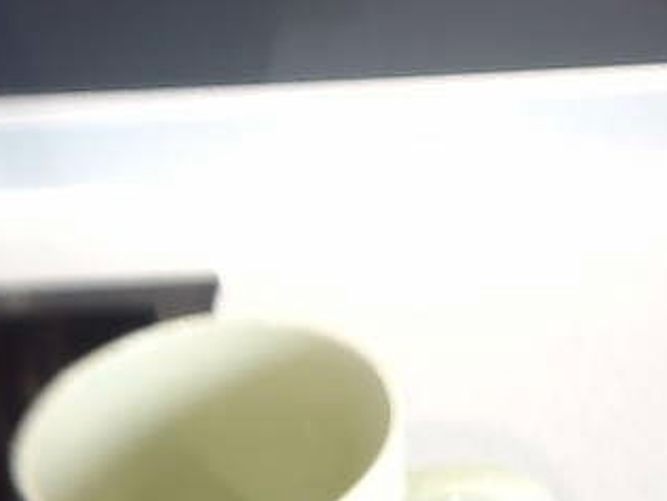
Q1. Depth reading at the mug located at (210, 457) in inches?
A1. That's 10.4 inches.

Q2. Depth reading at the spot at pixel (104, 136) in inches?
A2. That's 21.6 inches.

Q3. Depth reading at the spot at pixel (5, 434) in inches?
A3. That's 15.0 inches.

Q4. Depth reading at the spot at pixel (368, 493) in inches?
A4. That's 8.1 inches.

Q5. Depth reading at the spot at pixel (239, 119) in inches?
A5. That's 21.3 inches.

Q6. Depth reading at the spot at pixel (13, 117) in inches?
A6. That's 21.5 inches.

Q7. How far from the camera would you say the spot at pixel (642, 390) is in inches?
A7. I'd say 14.5 inches.

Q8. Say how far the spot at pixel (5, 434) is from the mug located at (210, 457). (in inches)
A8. I'd say 6.0 inches.

